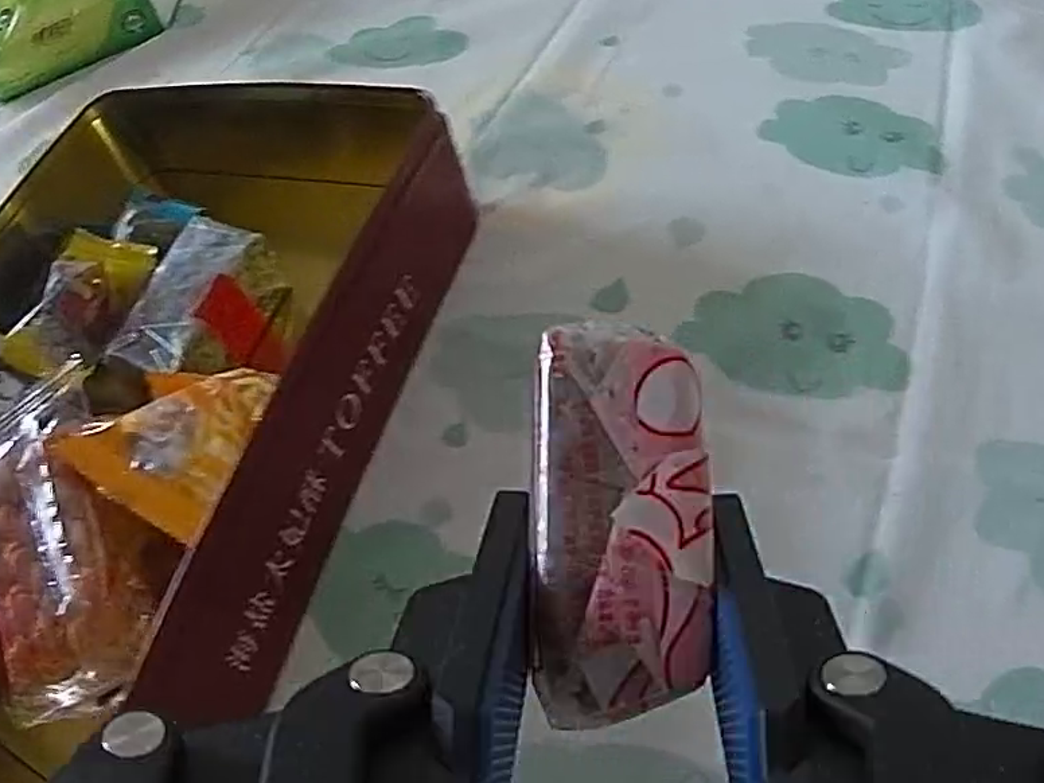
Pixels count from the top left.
<question>Would pushing the pink-and-red snack at pixel 624,576 to the left, as seen from the camera, move it toward the yellow snack at pixel 168,455?</question>
<answer>yes</answer>
<question>First claim: the yellow snack at pixel 168,455 is nearer the camera than the pink-and-red snack at pixel 624,576. Second claim: the pink-and-red snack at pixel 624,576 is nearer the camera than the yellow snack at pixel 168,455. Which is false, the first claim or the second claim?</question>
<answer>the first claim</answer>
<question>Sliding the yellow snack at pixel 168,455 straight sideways in the image until it meets the pink-and-red snack at pixel 624,576, which direction would it travel: left or right?</question>
<answer>right</answer>
<question>With equal real widths, which would appear narrower in the image: the pink-and-red snack at pixel 624,576 or the yellow snack at pixel 168,455?</question>
<answer>the yellow snack</answer>
